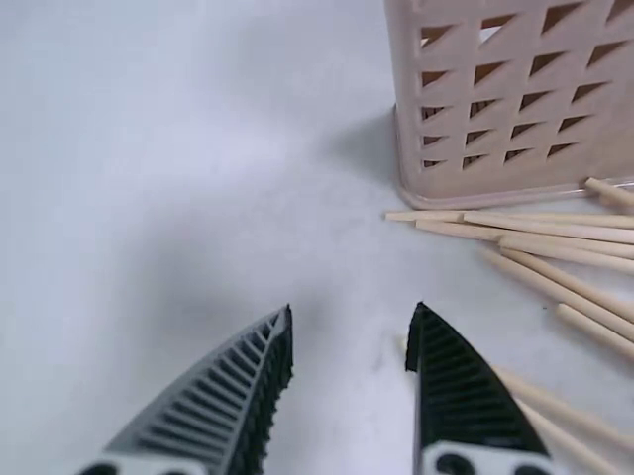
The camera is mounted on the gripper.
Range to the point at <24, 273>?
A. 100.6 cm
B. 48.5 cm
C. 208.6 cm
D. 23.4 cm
D
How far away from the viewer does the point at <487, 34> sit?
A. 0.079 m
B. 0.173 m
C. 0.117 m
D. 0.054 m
C
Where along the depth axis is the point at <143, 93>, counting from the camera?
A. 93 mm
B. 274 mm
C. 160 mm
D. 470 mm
B
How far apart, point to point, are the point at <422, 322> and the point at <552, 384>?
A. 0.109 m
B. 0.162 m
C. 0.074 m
C
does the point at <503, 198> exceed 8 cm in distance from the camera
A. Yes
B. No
A
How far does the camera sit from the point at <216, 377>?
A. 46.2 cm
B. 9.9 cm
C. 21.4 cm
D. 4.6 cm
B
